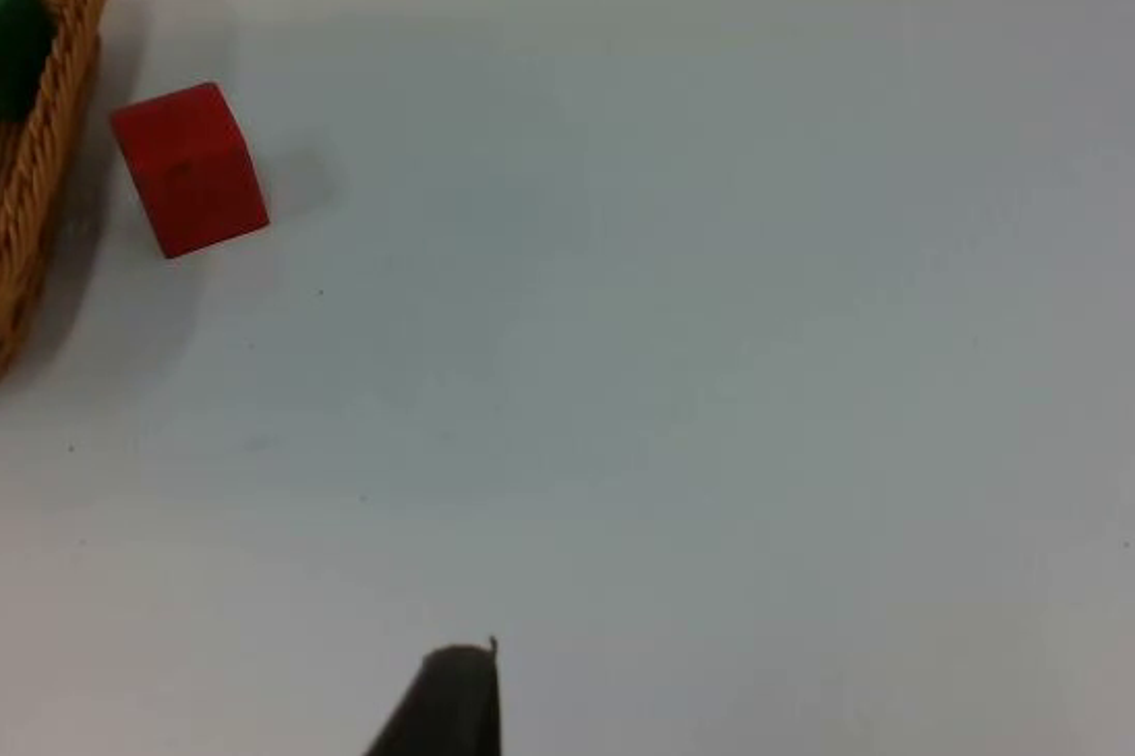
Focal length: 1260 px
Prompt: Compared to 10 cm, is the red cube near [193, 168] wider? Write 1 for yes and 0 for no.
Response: 0

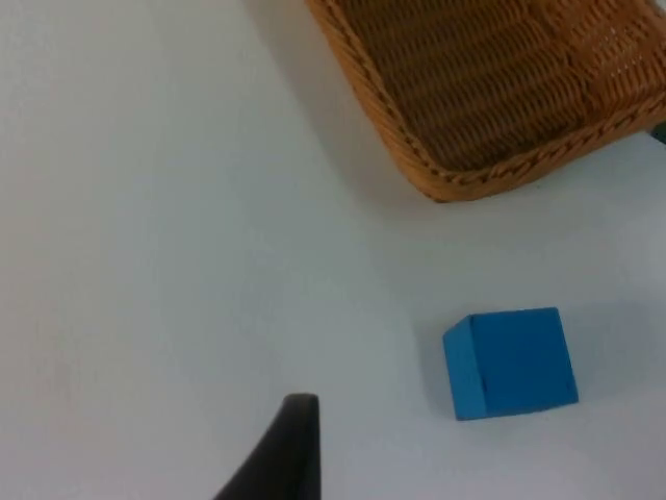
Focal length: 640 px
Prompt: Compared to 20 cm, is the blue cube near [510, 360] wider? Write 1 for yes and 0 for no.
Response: 0

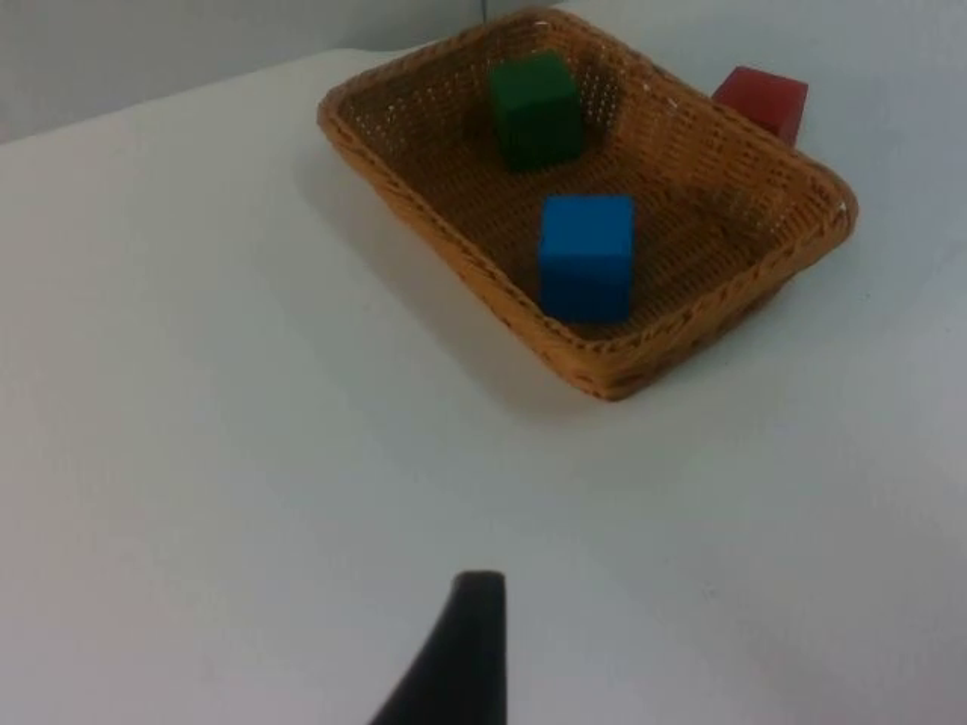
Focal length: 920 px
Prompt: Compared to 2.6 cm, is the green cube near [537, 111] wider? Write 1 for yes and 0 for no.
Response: 1

